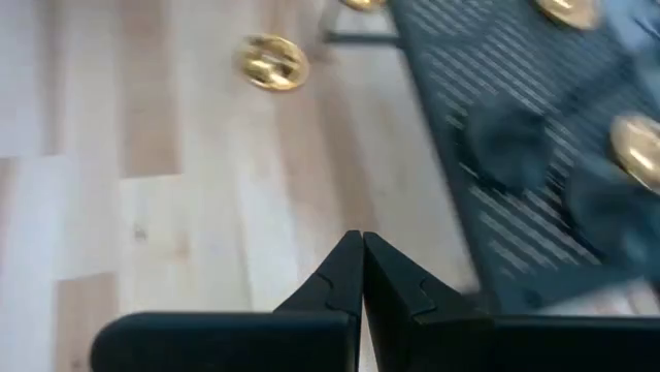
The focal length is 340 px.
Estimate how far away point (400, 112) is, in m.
0.380
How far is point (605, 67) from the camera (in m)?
0.269
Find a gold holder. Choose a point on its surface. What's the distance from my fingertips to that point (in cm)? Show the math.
Where the fingertips would meet: pixel (363, 245), depth ~ 10.9 cm
Gold holder: pixel (273, 63), depth ~ 34.3 cm
Ahead = object depth - fingertip depth = 34.3 - 10.9 = 23.4 cm
Right of the fingertips ~ -6.9 cm
Down from the fingertips ~ -14.6 cm
Total distance = sqrt(ahead**2 + right**2 + down**2) = sqrt(23.4**2 + (-6.9)**2 + (-14.6)**2) = 28.4 cm
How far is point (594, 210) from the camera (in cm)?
19.8
